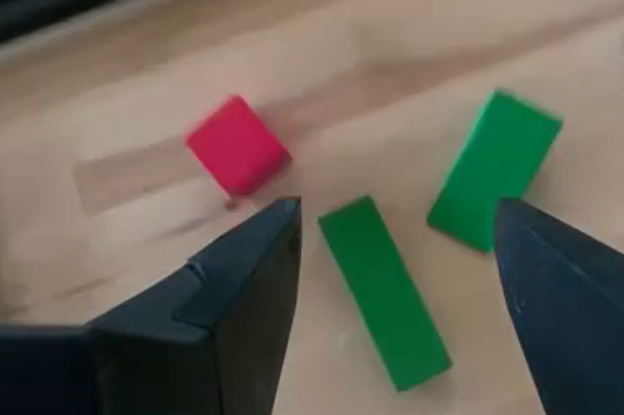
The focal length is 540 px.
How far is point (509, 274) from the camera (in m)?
0.10
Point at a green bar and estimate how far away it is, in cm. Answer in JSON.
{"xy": [404, 331], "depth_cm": 21.6}
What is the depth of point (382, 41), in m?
0.25
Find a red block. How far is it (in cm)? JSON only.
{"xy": [239, 150], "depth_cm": 21.3}
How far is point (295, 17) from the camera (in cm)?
25.1
